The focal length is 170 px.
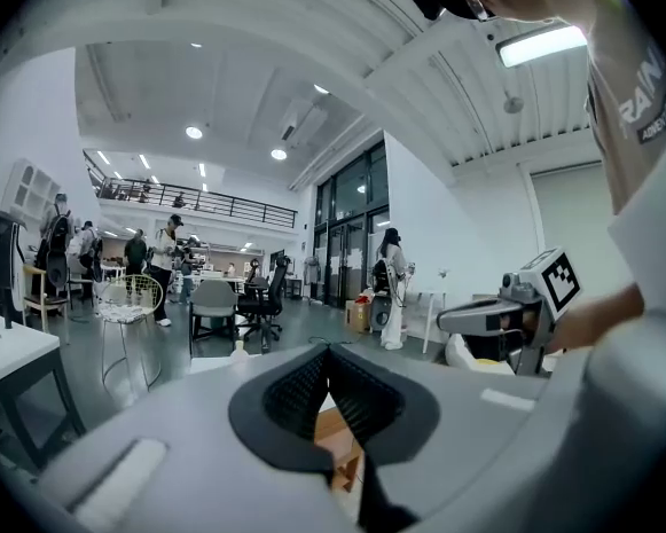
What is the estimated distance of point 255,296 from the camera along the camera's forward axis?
8.264 ft

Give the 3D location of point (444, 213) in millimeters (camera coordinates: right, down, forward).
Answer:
(1779, -834, 2429)

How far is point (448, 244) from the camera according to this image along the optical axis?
93.04 inches

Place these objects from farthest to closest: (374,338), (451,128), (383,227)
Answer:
(383,227)
(374,338)
(451,128)

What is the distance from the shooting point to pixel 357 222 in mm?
4614

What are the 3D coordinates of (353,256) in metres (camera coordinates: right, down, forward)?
(0.554, -0.277, 4.618)

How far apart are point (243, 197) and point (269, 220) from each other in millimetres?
1331

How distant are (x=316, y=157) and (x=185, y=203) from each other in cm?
473.6

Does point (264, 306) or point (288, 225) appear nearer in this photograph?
point (264, 306)

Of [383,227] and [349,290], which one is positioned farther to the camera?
[349,290]

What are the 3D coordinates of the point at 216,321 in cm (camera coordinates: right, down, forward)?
(-165.0, 79.1, 212.6)

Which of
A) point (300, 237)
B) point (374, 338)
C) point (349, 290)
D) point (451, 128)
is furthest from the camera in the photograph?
point (300, 237)

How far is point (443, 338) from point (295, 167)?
7.276 metres

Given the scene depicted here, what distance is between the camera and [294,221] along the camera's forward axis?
22.496 feet

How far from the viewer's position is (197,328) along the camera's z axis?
167.2 centimetres

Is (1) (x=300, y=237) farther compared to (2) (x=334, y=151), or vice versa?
(1) (x=300, y=237)

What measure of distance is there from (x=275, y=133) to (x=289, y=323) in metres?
5.790

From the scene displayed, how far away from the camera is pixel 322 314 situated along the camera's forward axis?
3962mm

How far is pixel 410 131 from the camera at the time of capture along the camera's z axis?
146.6 cm

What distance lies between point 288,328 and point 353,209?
364.0 cm

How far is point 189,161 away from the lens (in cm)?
461.8

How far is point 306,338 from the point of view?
233.5cm

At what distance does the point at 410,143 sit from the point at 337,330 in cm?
285.7
